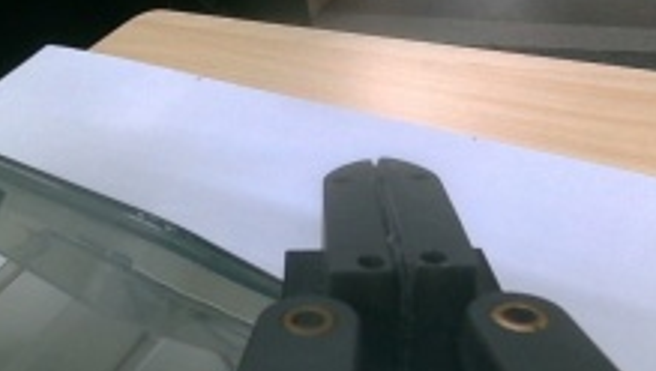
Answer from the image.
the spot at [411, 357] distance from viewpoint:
81 mm
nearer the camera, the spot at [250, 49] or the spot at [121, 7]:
the spot at [250, 49]
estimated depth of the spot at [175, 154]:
374 mm
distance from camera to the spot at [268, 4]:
1293 mm
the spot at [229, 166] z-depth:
353 mm
